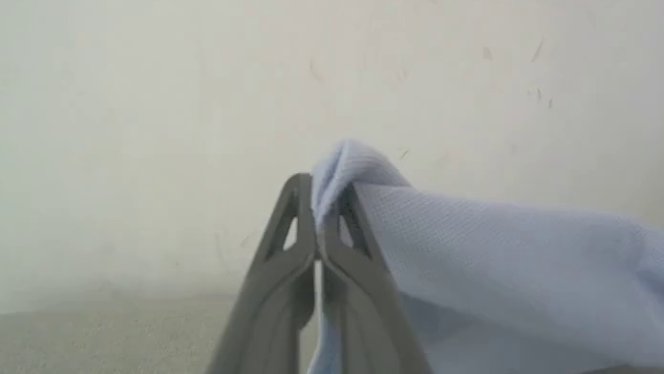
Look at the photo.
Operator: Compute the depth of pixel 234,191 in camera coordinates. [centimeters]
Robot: 58 cm
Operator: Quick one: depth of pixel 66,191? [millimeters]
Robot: 558 mm
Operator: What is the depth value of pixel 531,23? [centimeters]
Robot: 51 cm
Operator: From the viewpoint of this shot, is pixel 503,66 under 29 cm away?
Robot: no
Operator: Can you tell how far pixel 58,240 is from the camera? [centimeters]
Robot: 59 cm
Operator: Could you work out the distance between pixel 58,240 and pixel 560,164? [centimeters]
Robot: 64 cm
